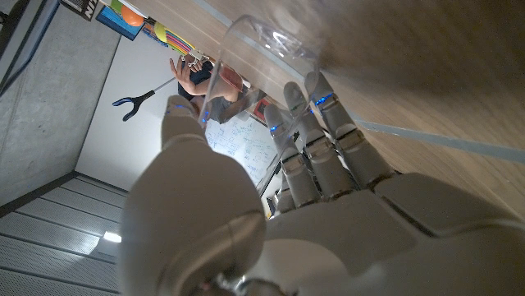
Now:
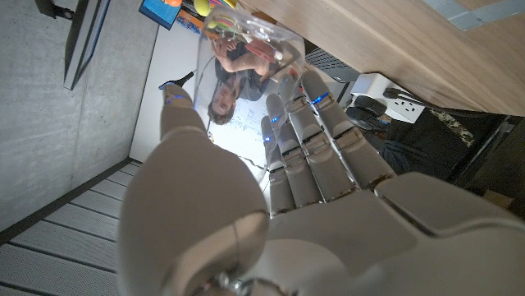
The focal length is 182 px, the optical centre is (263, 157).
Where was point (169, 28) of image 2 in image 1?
[132, 38]
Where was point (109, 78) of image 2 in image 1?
[54, 84]
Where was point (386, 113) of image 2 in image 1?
hidden
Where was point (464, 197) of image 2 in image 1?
on the gripper
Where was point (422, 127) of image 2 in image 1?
hidden
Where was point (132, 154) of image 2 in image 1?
[79, 167]
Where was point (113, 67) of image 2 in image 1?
[60, 72]
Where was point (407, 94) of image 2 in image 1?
hidden
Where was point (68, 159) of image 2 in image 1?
out of view
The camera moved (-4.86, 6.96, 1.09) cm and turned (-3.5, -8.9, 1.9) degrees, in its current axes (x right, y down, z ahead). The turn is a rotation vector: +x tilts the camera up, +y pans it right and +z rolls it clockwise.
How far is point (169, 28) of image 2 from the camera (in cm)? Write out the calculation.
In image 1: (132, 38)
Lens distortion: small, but non-square pixels can throw off triangulation
Depth ≈ 147.3 cm
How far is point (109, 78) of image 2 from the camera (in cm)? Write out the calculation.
In image 1: (54, 84)
Lens distortion: small, but non-square pixels can throw off triangulation
Depth ≈ 151.0 cm
